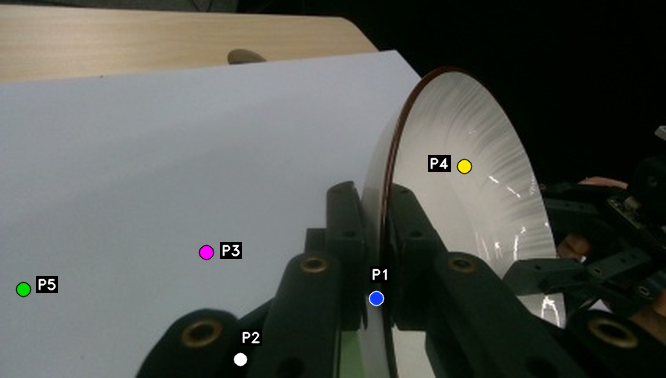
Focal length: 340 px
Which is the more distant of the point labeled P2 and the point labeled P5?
The point labeled P5.
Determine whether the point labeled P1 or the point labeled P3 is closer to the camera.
The point labeled P1.
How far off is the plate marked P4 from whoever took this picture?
19.6 cm.
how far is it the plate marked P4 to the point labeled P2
17.1 cm.
